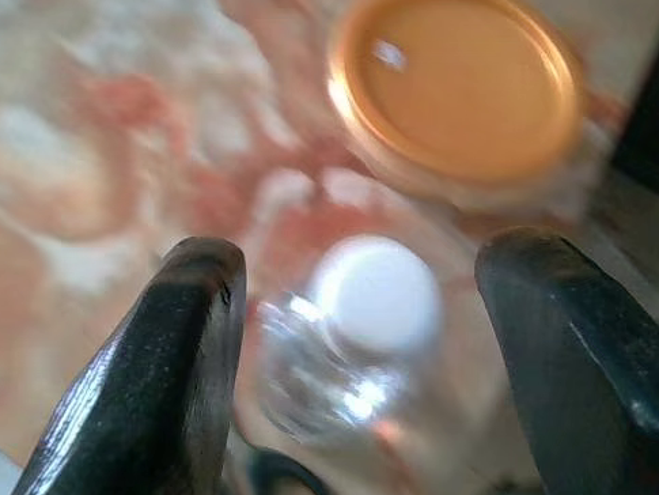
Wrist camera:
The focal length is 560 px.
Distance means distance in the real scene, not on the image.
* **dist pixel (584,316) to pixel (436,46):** 10 in
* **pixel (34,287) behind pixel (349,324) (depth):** 5 in
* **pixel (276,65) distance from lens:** 13 in
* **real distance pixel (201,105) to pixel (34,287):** 5 in
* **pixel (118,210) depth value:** 11 in
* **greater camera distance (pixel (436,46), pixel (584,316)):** pixel (436,46)
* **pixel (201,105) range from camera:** 12 in
